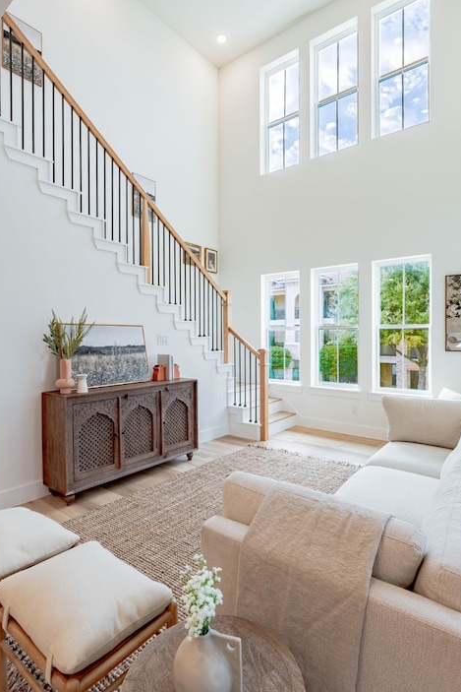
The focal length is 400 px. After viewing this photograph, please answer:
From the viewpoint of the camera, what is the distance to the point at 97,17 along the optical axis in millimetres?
5092

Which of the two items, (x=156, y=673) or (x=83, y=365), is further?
(x=83, y=365)

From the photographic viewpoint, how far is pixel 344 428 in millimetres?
5618

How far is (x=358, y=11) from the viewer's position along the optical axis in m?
5.22

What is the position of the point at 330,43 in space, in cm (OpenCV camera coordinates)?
(151, -455, 569)

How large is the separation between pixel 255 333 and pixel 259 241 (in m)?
1.53

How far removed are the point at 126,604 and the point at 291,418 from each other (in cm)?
478

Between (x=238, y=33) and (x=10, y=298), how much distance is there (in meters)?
5.82

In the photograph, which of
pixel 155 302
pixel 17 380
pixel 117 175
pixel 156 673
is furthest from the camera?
pixel 117 175

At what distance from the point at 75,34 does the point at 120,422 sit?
16.0ft

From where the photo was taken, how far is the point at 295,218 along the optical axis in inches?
240

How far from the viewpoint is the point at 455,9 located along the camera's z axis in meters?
4.41

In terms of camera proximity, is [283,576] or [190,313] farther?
[190,313]

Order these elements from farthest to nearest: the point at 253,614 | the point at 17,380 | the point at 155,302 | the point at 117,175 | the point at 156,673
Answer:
the point at 117,175 → the point at 155,302 → the point at 17,380 → the point at 253,614 → the point at 156,673

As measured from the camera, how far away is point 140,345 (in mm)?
4302

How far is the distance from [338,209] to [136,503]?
452cm

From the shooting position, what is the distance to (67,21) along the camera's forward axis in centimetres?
480

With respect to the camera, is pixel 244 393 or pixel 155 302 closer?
pixel 155 302

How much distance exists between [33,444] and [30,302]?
1.19 metres

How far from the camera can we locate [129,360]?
13.7ft

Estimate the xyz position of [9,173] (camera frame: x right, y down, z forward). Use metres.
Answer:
(-1.81, -1.42, 3.25)

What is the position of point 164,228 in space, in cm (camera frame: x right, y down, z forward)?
(-79, -143, 479)

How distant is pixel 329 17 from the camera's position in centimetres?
551
